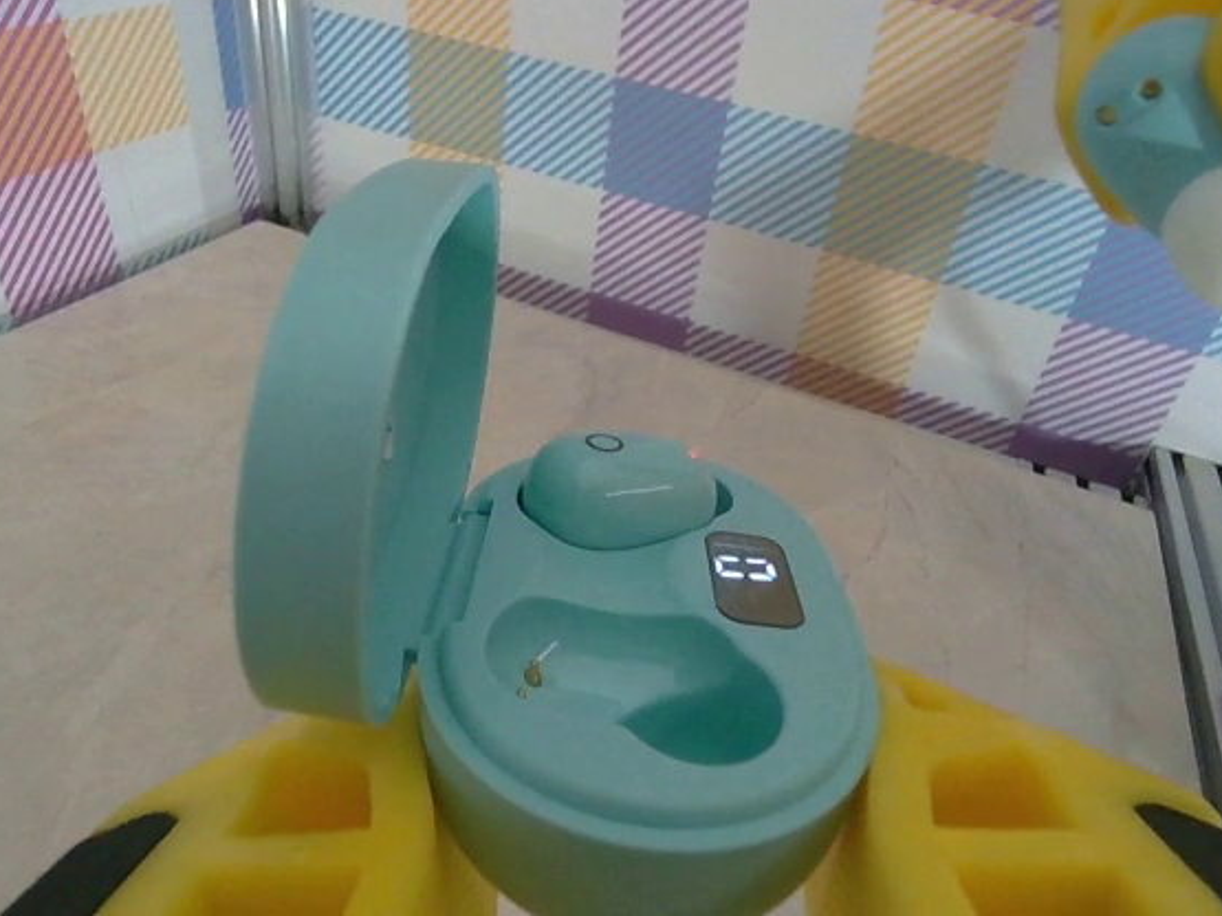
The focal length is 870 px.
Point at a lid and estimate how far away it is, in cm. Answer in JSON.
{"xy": [364, 415], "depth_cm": 4.9}
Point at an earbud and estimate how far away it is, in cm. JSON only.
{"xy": [604, 492], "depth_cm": 8.8}
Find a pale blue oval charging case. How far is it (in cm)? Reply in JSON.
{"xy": [628, 635], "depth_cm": 7.8}
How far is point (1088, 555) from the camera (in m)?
0.50
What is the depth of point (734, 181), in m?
0.64
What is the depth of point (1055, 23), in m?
0.52
